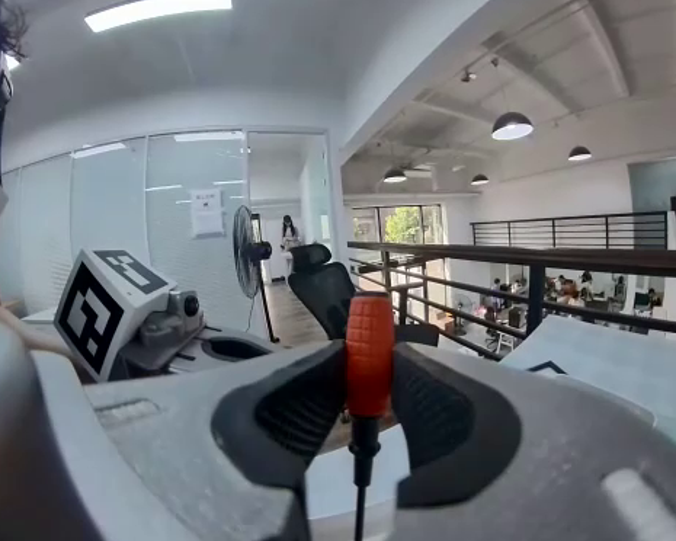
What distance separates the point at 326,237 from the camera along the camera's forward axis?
290.2 centimetres

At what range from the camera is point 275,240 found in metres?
4.944

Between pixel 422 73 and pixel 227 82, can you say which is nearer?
pixel 422 73

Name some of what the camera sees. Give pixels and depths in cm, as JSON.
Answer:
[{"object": "screwdriver", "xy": [368, 354], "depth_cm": 10.5}]

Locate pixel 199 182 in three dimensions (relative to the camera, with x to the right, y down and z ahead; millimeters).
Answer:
(-1592, -934, 2174)

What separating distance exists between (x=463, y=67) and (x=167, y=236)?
4204 millimetres

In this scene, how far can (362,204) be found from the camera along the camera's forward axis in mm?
5568

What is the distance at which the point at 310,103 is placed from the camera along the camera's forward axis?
2.302 meters

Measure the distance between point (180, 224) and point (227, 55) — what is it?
2.180 meters

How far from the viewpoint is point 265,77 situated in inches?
81.90

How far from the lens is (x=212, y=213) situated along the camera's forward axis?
2.264 meters

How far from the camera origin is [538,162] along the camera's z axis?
3.850 metres

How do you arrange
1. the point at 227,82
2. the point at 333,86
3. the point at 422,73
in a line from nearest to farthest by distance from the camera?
the point at 422,73, the point at 227,82, the point at 333,86

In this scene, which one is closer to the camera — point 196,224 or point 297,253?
point 297,253

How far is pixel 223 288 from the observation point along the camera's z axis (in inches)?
93.36

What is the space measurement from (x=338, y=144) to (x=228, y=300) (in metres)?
2.308

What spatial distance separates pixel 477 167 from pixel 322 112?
5.670m

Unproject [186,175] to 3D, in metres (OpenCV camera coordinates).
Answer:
(-1.753, -1.009, 2.119)
